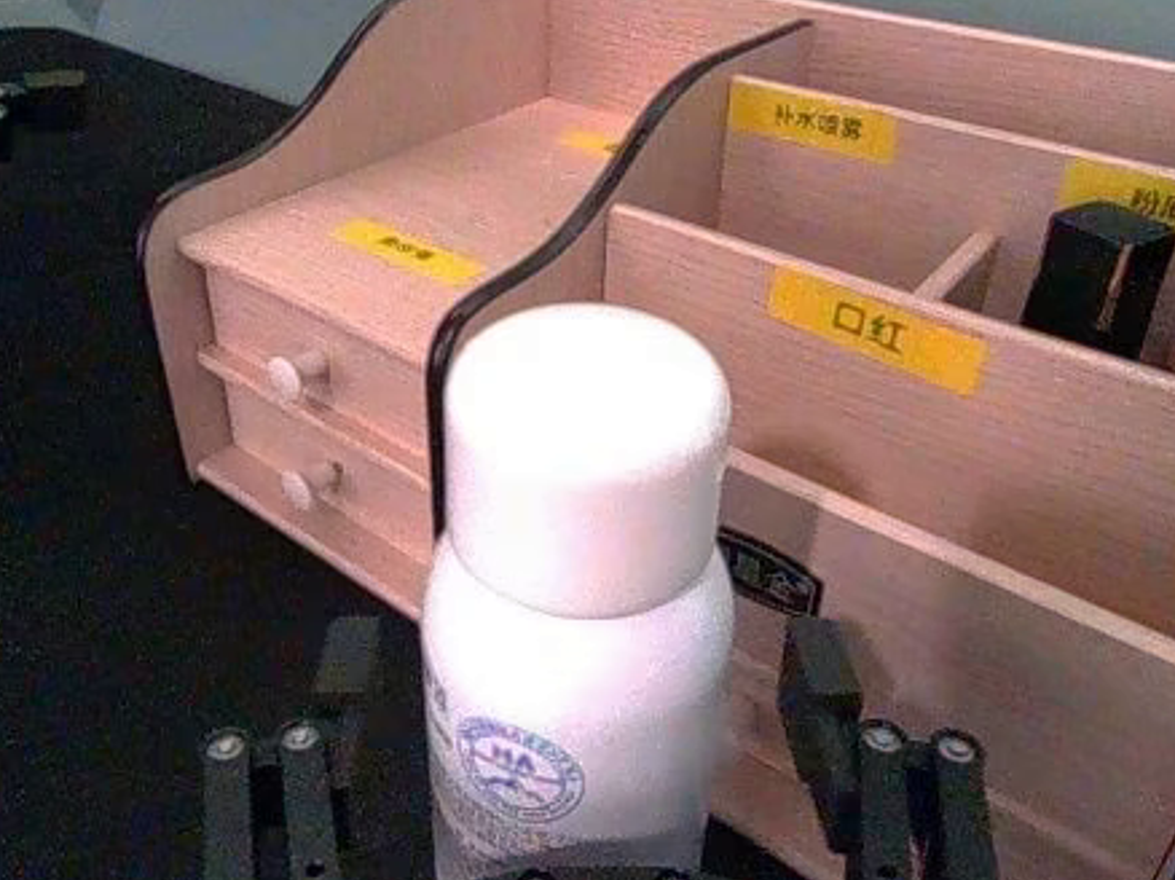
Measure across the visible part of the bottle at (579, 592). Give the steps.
Actual span ≈ 4.1 cm
Opposite edges: (425, 592), (733, 592)
Span in the image = 733 − 425 = 308 px
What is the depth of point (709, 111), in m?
0.298
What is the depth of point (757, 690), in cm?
22.8
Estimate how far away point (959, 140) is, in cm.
26.8
